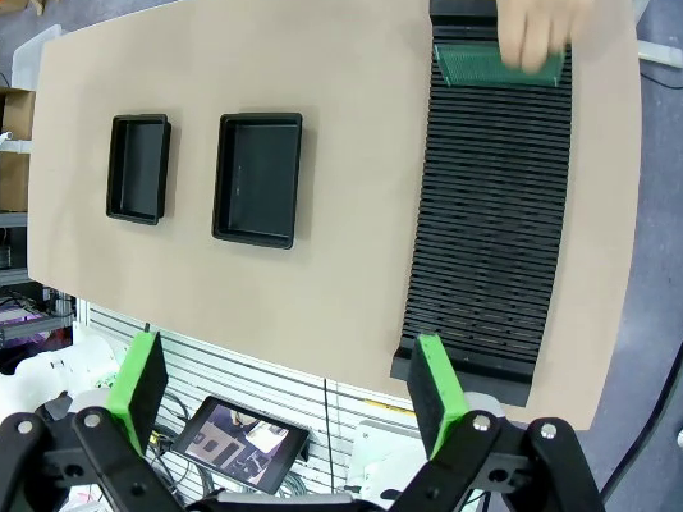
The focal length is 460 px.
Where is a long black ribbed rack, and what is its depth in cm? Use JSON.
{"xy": [498, 147], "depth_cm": 49.3}
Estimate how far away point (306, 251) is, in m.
0.65
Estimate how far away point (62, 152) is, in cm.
94.3
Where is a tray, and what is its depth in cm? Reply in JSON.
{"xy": [259, 145], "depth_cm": 68.3}
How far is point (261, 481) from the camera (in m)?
0.73
